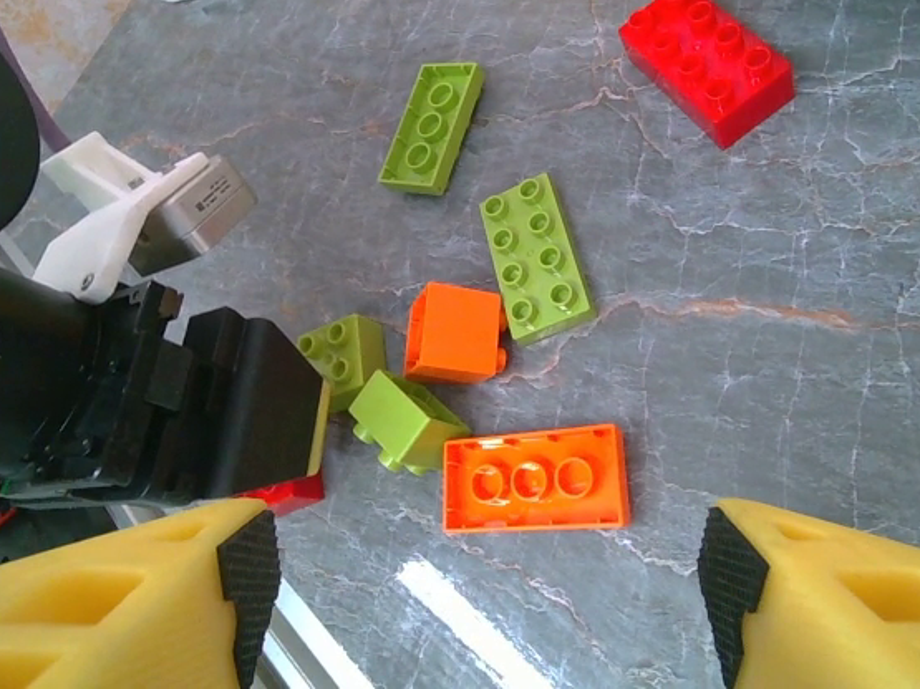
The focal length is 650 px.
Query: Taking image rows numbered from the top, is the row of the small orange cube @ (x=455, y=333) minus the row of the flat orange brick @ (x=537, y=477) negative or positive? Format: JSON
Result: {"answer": "negative"}
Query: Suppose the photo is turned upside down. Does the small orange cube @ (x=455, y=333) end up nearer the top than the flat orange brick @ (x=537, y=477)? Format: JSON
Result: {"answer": "no"}
